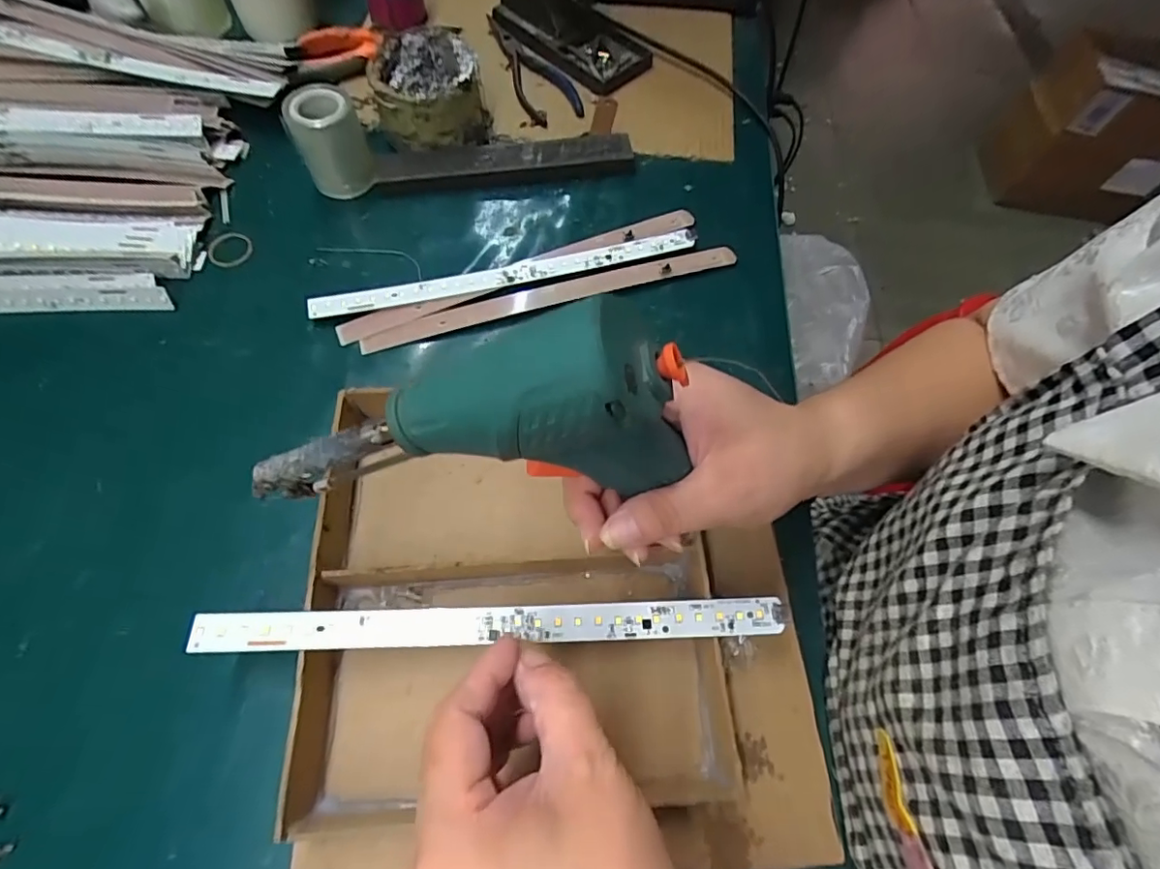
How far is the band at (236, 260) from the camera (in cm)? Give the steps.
Opposite edges: (206, 249), (254, 249)
True span ≈ 3.7 cm
Span in pixels = 254 − 206 = 48 px
Focal length ≈ 550 px
Depth = focal length × true span ÷ span in pixels = 550 × 3.7 ÷ 48 = 42.4 cm
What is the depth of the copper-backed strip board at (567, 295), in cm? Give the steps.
Opposite edges: (360, 342), (733, 252)
True span ≈ 28.0 cm
Span in pixels = √((733 − 360)² + (342 − 252)²) = 384 px
Depth = focal length × true span ÷ span in pixels = 550 × 28.0 ÷ 384 = 40.1 cm
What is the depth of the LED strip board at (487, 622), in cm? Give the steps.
Opposite edges: (191, 634), (784, 615)
True span ≈ 29.2 cm
Span in pixels = √((784 − 191)² + (634 − 615)²) = 593 px
Depth = focal length × true span ÷ span in pixels = 550 × 29.2 ÷ 593 = 27.1 cm
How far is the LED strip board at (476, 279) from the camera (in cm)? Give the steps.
Opposite edges: (308, 312), (695, 240)
True span ≈ 28.8 cm
Span in pixels = √((695 − 308)² + (312 − 240)²) = 394 px
Depth = focal length × true span ÷ span in pixels = 550 × 28.8 ÷ 394 = 40.2 cm
